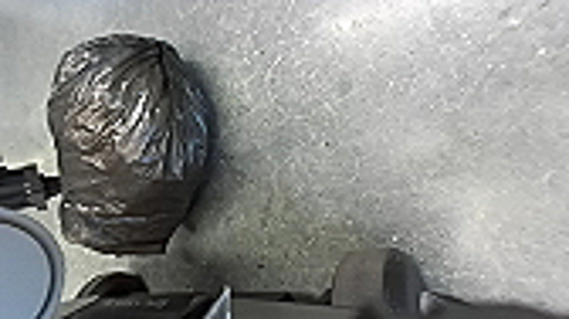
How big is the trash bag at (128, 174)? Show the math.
True size ≈ 31.6 cm
Edges: (128, 35), (128, 252)
Size in pixels = 252 - 35 = 217 px
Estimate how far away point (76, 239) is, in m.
0.455
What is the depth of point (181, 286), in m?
0.610
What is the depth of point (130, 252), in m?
0.476
